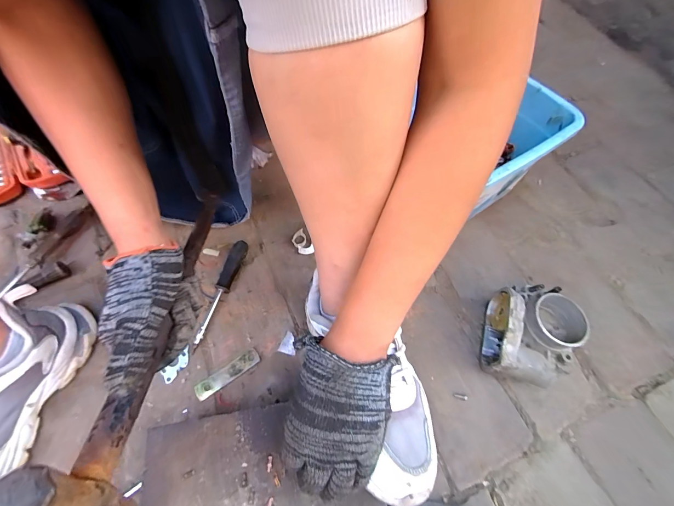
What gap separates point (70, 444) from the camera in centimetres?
37.3

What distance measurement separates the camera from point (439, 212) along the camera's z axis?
0.766ft

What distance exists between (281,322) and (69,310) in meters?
0.27

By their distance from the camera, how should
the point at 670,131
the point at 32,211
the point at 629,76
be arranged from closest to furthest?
the point at 32,211 → the point at 670,131 → the point at 629,76

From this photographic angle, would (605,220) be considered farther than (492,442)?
Yes

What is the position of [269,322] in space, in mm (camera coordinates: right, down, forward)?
(-95, 99, 454)

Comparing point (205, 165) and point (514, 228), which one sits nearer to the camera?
point (205, 165)

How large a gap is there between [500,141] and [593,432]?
400 millimetres

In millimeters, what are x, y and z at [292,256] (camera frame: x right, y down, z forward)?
(-70, 6, 509)

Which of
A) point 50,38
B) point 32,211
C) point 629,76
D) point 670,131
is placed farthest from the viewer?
point 629,76

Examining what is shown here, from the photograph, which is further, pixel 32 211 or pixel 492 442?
pixel 32 211

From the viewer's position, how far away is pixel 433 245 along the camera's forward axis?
0.24 metres

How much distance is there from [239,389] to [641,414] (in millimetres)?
512

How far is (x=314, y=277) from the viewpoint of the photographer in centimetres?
38.8

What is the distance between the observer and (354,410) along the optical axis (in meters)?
0.26

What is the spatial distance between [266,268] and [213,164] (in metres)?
0.17

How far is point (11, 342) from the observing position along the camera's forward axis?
13.54 inches

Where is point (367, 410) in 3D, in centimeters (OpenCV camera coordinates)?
(2.6, 13.0, 26.5)

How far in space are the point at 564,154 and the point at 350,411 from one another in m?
0.68

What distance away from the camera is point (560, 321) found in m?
0.42

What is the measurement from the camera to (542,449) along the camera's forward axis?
38.1cm

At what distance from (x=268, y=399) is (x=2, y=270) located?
1.473 feet

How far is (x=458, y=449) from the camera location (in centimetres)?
37.3
